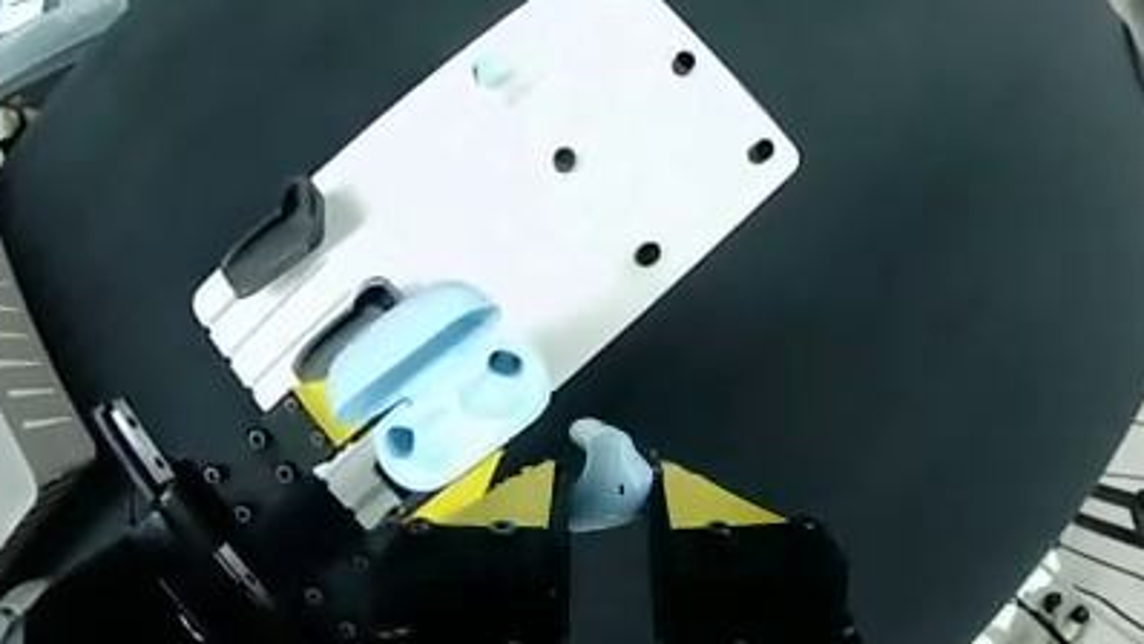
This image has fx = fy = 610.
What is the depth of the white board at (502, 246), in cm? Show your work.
True span: about 15.8 cm
Endpoints: (389, 113), (593, 354)
Span in the image = sqrt((593 - 389)^2 + (354 - 113)^2) = 316 px
Distance from the camera = focal length * true span / span in the image = 610 * 15.8 / 316 = 30.5 cm
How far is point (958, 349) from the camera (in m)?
0.32
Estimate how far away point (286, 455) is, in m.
0.14
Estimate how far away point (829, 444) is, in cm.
30.6
